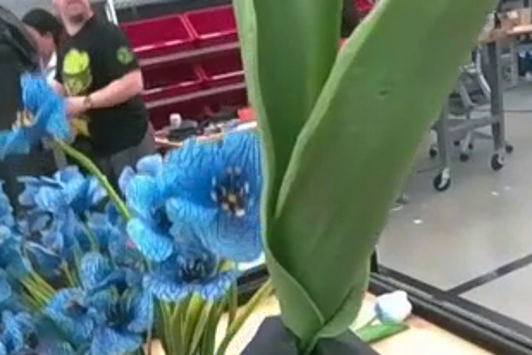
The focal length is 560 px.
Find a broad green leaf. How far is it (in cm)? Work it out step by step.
Location: (395, 73)
Endpoints: (329, 76), (431, 123)
Size in the image = sqrt((431 - 329)^2 + (123 - 76)^2) = 112 px
True size ≈ 1.7 cm
Distance from the camera = focal length * true size / size in the image = 560 * 1.7 / 112 = 8.5 cm
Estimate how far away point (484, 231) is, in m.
3.024
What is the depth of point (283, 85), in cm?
9.1
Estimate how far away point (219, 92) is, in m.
4.005
